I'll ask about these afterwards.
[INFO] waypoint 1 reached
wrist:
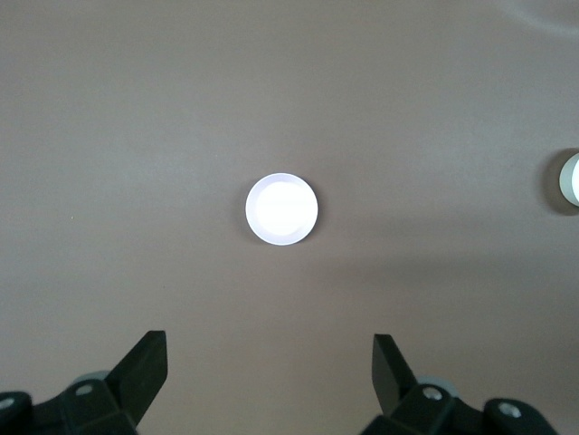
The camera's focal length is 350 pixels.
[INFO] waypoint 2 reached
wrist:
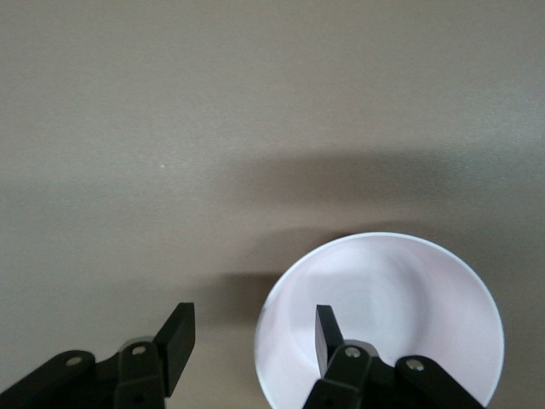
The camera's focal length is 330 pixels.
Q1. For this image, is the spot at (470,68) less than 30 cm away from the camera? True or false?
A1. true

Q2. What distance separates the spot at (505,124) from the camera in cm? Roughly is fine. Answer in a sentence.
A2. The depth of the spot at (505,124) is 19 cm.

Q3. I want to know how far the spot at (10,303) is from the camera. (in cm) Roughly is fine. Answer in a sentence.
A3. In this image, the depth of the spot at (10,303) is roughly 21 cm.

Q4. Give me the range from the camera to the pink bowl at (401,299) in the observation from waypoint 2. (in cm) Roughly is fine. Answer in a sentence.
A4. As far as I can tell, the pink bowl at (401,299) in the observation from waypoint 2 is 19 cm from the camera.

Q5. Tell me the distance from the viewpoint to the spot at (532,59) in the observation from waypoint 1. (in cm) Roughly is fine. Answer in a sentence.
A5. The camera sees the spot at (532,59) in the observation from waypoint 1 at a depth of 60 cm.

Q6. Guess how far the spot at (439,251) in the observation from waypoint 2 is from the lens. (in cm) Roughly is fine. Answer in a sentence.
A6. The distance between the camera and the spot at (439,251) in the observation from waypoint 2 comes out to 16 cm.

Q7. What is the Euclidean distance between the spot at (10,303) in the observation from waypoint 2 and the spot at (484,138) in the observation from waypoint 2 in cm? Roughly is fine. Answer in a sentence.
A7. The real-world distance between the spot at (10,303) in the observation from waypoint 2 and the spot at (484,138) in the observation from waypoint 2 is approximately 31 cm.

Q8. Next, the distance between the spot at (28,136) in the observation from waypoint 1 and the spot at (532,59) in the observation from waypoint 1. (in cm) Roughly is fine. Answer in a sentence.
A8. The distance separating the spot at (28,136) in the observation from waypoint 1 and the spot at (532,59) in the observation from waypoint 1 is roughly 89 cm.

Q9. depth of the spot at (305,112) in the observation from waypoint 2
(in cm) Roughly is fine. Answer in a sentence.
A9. The spot at (305,112) in the observation from waypoint 2 sits 19 cm from the camera.

